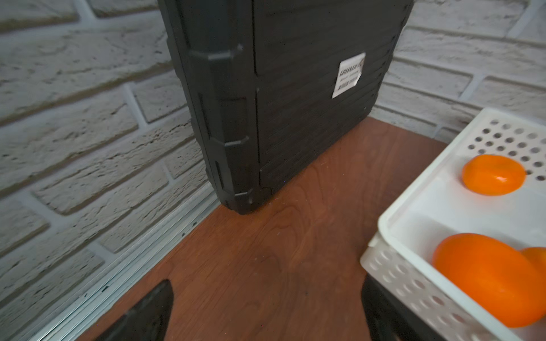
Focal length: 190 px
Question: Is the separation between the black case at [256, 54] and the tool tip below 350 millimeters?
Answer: Yes.

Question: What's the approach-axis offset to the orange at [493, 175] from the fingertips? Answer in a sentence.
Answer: Along the gripper's pointing direction, the orange at [493, 175] lies ahead of the fingertips by 178 millimeters.

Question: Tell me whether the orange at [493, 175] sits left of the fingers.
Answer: No.

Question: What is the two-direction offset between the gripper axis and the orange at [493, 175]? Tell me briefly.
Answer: The gripper should go 316 millimeters right and 33 millimeters down.

